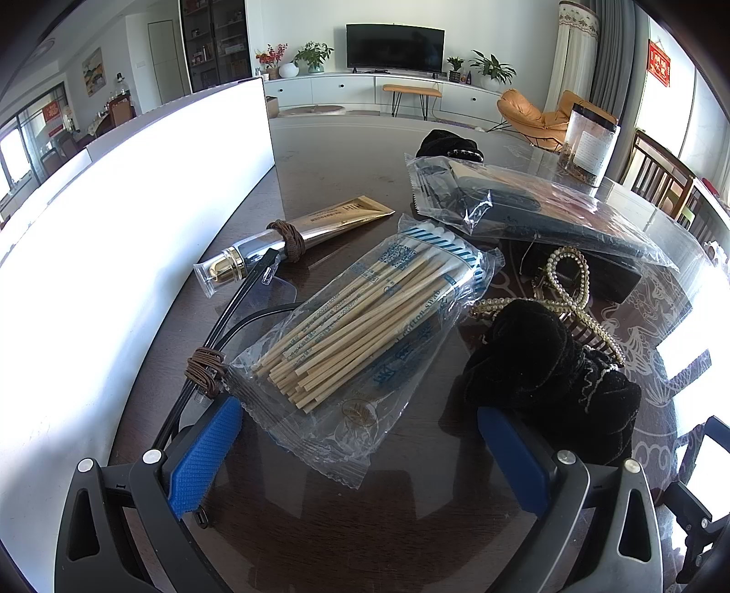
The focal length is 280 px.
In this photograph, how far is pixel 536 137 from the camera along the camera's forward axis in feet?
4.03

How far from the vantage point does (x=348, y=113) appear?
200.9 cm

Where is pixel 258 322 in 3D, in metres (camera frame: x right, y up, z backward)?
(-0.053, -0.003, -0.141)

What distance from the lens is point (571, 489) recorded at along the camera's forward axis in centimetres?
4.7

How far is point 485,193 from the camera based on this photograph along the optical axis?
12.7 cm

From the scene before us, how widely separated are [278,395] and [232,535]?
6.6 cm

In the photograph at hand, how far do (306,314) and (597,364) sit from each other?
0.13 metres

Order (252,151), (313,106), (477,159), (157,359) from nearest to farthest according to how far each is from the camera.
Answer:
(157,359) < (477,159) < (252,151) < (313,106)

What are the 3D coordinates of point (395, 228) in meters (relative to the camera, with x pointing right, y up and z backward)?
(0.025, 0.061, -0.186)

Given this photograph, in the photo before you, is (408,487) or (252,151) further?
(252,151)

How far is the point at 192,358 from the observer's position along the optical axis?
0.10 m

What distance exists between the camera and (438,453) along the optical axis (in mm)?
103

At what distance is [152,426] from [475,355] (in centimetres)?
15.4

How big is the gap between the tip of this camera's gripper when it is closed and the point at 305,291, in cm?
6.1

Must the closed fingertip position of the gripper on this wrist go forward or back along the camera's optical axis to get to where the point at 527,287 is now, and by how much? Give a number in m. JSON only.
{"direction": "forward", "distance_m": 0.025}

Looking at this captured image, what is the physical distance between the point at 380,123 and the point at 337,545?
464mm

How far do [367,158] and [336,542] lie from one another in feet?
1.02

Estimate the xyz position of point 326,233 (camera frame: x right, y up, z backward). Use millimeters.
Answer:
(-20, 51, -167)

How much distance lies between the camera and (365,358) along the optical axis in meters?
0.10

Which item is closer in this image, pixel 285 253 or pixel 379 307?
pixel 379 307

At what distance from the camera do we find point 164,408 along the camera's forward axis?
0.11 metres

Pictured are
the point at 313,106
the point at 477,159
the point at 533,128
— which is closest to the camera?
the point at 477,159

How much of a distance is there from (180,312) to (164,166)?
0.09 metres

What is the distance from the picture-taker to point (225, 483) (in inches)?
3.67

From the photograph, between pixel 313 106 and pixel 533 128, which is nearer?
pixel 533 128

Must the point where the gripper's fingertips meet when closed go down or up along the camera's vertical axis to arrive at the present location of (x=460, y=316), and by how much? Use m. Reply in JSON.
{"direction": "up", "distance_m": 0.035}

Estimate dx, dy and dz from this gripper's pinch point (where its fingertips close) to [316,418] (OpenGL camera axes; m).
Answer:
(-0.015, -0.004, 0.030)
